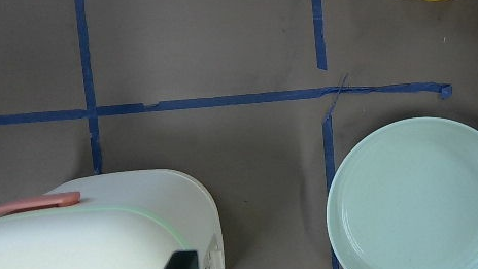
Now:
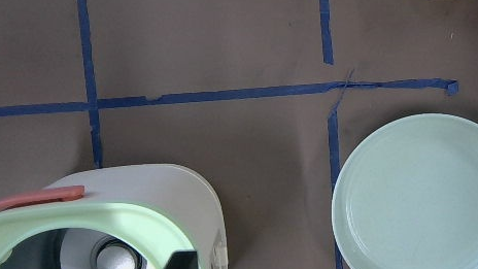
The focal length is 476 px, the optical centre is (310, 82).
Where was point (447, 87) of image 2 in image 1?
[441, 90]
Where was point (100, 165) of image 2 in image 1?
[99, 171]
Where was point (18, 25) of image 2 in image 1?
[18, 35]
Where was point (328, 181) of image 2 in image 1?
[323, 186]
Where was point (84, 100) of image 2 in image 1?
[84, 108]
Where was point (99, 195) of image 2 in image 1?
[95, 201]
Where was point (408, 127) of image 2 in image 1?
[402, 131]
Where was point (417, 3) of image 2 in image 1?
[409, 8]
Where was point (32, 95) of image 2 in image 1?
[33, 103]
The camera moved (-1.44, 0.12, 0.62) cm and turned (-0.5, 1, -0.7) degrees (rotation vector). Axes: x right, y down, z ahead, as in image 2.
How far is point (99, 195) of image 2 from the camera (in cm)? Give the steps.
In image 1: (95, 201)
Lens distortion: small
Without the rotation = (95, 201) rotated by (0.5, -1, 0.7) degrees = (84, 195)
Shift in x = 84 - 99 = -15 px
Pixels from centre = 84 - 310 = -226 px
Depth = (focal length * move right - pixels from centre * move ahead) / shift = (476 * (-1.44) - (-226) * 0.62) / (-15) = (-685.44 - (-140.12)) / (-15) = -545.32 / (-15) = 36.4 cm
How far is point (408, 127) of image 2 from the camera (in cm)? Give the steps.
In image 1: (402, 131)
Lens distortion: small
Without the rotation = (402, 131) rotated by (0.5, -1, 0.7) degrees = (393, 128)
Shift in x = 393 - 408 = -15 px
Pixels from centre = 393 - 310 = 83 px
Depth = (focal length * move right - pixels from centre * move ahead) / shift = (476 * (-1.44) - 83 * 0.62) / (-15) = (-685.44 - 51.46) / (-15) = -736.9 / (-15) = 49.1 cm
